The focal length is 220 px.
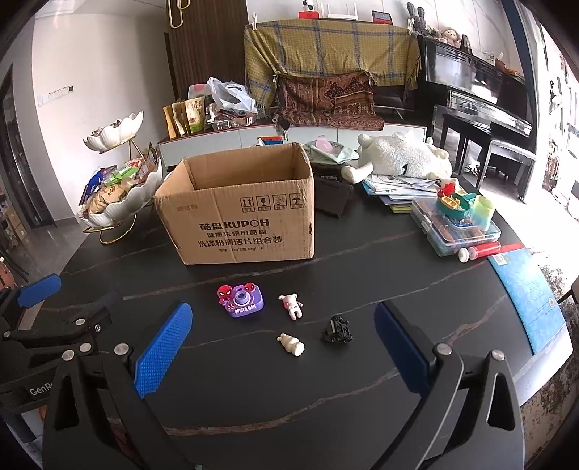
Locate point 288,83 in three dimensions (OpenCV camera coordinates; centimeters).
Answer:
(3.5, -105.5, 128.2)

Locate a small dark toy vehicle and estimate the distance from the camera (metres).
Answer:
(337, 330), 0.242 metres

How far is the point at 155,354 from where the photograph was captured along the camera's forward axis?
71 mm

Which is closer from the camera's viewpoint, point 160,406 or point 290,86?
point 160,406

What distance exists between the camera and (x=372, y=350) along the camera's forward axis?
0.787 ft

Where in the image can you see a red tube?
(481, 250)

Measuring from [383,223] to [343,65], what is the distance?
138.0 cm

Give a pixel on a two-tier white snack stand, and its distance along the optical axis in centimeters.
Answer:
[116,188], 42.5 centimeters

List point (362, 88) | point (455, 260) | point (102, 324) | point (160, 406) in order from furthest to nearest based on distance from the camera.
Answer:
point (362, 88) → point (455, 260) → point (160, 406) → point (102, 324)

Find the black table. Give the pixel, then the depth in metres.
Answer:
[362, 275], 0.335 metres

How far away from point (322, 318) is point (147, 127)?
11.298ft

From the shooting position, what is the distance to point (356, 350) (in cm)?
24.4

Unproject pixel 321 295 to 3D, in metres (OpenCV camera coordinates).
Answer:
(0.056, 0.089, 0.316)

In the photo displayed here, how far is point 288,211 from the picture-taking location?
30.0cm

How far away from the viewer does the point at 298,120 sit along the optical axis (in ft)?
4.25

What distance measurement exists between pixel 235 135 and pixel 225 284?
1.28 meters

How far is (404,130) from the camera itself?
4.041 ft

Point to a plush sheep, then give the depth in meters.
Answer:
(402,156), 0.460 meters

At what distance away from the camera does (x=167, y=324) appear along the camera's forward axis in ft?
0.28

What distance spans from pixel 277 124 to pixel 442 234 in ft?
4.14

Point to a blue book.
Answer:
[528, 293]

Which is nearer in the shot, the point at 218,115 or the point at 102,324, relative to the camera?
the point at 102,324

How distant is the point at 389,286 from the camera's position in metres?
0.31
